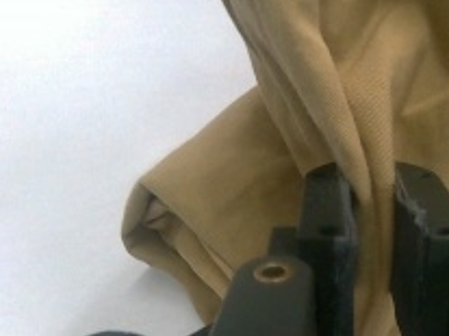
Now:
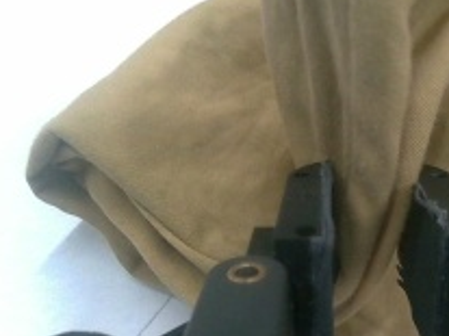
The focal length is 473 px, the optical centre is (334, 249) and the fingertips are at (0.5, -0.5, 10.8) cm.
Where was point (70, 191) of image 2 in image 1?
[158, 248]
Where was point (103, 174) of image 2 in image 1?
[184, 225]
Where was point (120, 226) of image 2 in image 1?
[205, 279]
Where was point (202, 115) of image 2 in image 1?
[272, 168]
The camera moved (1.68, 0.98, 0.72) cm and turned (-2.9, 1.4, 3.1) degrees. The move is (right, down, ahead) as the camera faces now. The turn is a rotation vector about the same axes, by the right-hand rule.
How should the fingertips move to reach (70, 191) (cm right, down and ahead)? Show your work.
In image 1: (158, 248)
Lens distortion: small
Without the rotation = (158, 248) rotated by (2.9, -1.4, -3.1) degrees = (144, 234)
Disparity in x = 144 - 70 = 74 px
Pixels from centre = 144 - 334 = -190 px
Depth = (focal length * move right - pixels from centre * move ahead) / disparity = (473 * 1.68 - (-190) * 0.72) / 74 = (794.64 - (-136.8)) / 74 = 931.44 / 74 = 12.6 cm
Right of the camera = (x - centre x) * depth / focal length = (70 - 334) * 12.6 / 473 = -7.0 cm
Down from the camera = (y - centre y) * depth / focal length = (191 - 249) * 12.6 / 473 = -1.5 cm
From the fingertips = (right, down, depth) - fingertips = (-7.0, -1.5, 12.6) - (0.5, -0.5, 10.8) = (-7.5, -1.0, 1.8) cm
Between the fingers? no
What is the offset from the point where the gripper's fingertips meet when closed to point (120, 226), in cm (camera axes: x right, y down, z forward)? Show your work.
In image 1: (205, 279)
Lens distortion: small
Without the rotation = (205, 279) rotated by (2.9, -1.4, -3.1) degrees = (194, 262)
Disparity in x = 194 - 120 = 74 px
Pixels from centre = 194 - 334 = -140 px
Depth = (focal length * move right - pixels from centre * move ahead) / disparity = (473 * 1.68 - (-140) * 0.72) / 74 = (794.64 - (-100.8)) / 74 = 895.44 / 74 = 12.1 cm
Right of the camera = (x - centre x) * depth / focal length = (120 - 334) * 12.1 / 473 = -5.5 cm
Down from the camera = (y - centre y) * depth / focal length = (226 - 249) * 12.1 / 473 = -0.6 cm
From the fingertips = (right, down, depth) - fingertips = (-5.5, -0.6, 12.1) - (0.5, -0.5, 10.8) = (-6.0, -0.1, 1.3) cm
Between the fingers? no
